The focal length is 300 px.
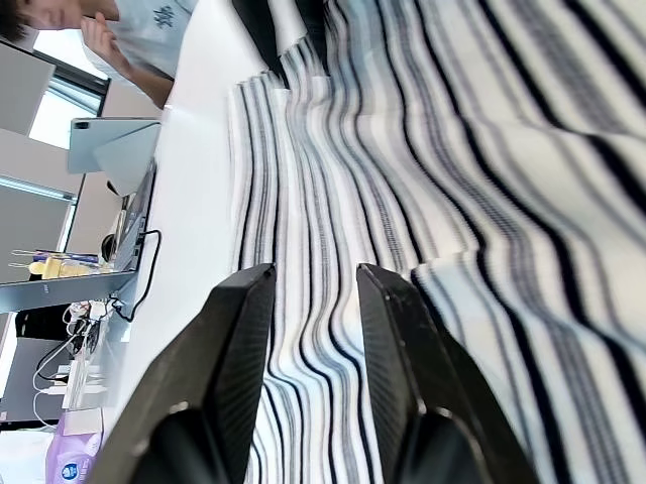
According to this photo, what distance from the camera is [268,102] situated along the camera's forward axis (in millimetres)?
263

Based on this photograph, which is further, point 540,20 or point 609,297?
point 540,20

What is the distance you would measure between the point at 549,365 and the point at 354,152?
0.12 meters

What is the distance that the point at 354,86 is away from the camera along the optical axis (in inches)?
6.76

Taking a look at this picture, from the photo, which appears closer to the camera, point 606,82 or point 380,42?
point 606,82

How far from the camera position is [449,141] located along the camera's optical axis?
0.391ft

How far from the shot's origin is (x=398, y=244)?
0.417ft

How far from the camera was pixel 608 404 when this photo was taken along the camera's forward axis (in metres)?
0.07

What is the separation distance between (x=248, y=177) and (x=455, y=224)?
0.19 m

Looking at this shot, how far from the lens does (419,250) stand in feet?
0.39

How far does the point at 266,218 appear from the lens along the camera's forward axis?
0.22 meters

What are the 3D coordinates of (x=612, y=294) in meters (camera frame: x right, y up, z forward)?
(0.071, -0.009, 0.075)

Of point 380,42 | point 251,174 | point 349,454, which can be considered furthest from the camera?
point 251,174

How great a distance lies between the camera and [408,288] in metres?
0.08

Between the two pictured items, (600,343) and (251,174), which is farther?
(251,174)

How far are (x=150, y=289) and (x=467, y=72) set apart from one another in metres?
0.49

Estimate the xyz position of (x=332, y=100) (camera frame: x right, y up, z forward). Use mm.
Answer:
(5, 95, 184)

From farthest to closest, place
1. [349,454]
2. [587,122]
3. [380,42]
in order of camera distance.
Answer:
[380,42] → [349,454] → [587,122]

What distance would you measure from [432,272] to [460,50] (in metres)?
0.09

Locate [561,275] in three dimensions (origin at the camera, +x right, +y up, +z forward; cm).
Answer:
(6.5, -0.5, 8.4)

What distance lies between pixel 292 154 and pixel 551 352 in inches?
7.19

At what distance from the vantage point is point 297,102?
0.723 feet
